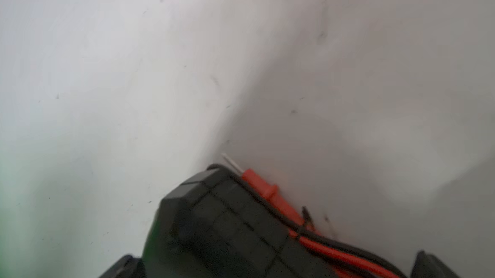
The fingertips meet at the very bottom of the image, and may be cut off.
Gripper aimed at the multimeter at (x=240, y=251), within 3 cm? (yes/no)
Yes
